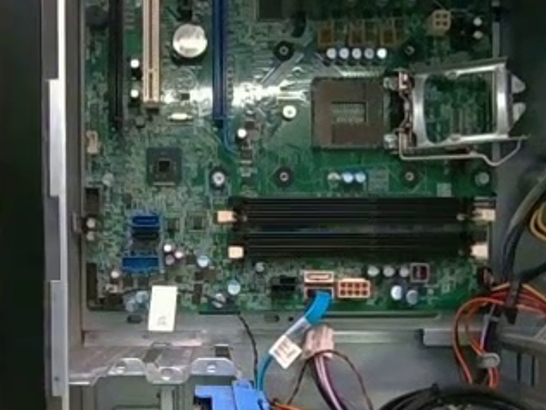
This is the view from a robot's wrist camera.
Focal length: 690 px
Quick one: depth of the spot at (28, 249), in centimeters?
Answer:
24.7cm
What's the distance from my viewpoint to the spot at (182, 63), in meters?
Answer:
0.415m
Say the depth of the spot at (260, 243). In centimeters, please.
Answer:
40.5cm
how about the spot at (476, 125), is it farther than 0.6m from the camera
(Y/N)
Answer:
N
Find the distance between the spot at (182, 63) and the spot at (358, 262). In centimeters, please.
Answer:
15.7cm
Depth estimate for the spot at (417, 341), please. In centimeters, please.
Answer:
42.2cm
